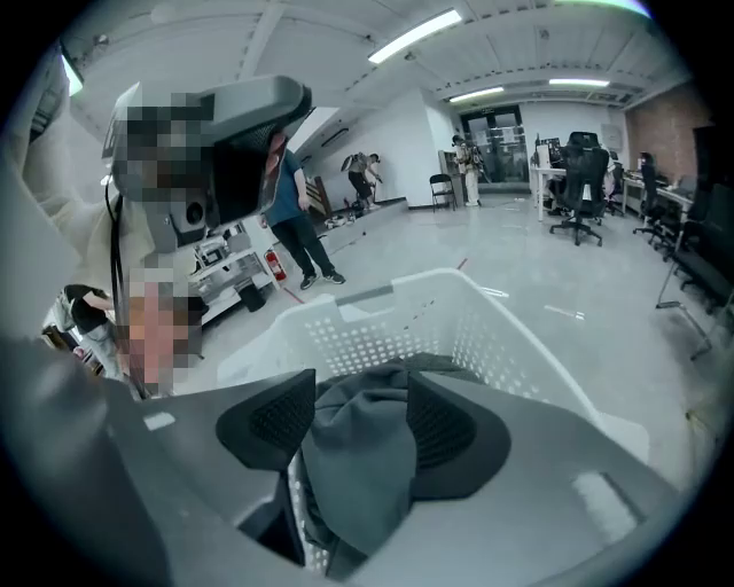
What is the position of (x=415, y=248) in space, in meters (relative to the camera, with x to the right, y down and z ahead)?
(0.639, -0.485, 2.085)

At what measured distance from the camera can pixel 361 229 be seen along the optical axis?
344.3 centimetres

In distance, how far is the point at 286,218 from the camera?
1498 millimetres

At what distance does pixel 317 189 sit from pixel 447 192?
363.3cm

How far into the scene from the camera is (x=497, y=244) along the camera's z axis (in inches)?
62.88

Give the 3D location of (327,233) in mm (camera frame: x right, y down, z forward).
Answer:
(-642, -937, 2913)

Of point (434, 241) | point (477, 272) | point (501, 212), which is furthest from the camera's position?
point (501, 212)

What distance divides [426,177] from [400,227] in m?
1.773

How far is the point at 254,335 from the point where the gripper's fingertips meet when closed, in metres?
1.686

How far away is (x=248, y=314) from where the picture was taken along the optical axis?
1.781 metres

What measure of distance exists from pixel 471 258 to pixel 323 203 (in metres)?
4.764

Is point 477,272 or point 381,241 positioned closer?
point 477,272

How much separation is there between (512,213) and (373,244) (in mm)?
2490

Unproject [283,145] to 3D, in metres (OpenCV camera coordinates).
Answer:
(-0.061, -0.108, 0.103)

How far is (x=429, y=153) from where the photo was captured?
3201 mm

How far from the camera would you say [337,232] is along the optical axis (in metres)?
3.037

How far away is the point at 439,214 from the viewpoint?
3.267 meters

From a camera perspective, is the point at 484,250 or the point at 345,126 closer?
the point at 484,250

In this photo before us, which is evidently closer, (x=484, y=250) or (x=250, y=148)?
(x=250, y=148)

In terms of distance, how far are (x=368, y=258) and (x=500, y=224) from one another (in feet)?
6.544

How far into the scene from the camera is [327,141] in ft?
14.040

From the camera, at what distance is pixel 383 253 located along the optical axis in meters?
2.212

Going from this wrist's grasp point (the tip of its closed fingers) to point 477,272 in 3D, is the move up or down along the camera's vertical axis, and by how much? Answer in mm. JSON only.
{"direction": "up", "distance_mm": 178}

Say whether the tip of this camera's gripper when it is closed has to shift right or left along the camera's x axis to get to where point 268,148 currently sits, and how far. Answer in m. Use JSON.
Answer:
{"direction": "left", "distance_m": 0.062}

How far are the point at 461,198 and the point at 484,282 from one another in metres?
3.255

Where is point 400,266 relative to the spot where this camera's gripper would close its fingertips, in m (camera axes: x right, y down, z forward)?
(0.387, -0.268, 1.674)

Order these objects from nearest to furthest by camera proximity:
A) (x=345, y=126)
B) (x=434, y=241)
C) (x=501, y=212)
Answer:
(x=434, y=241)
(x=501, y=212)
(x=345, y=126)
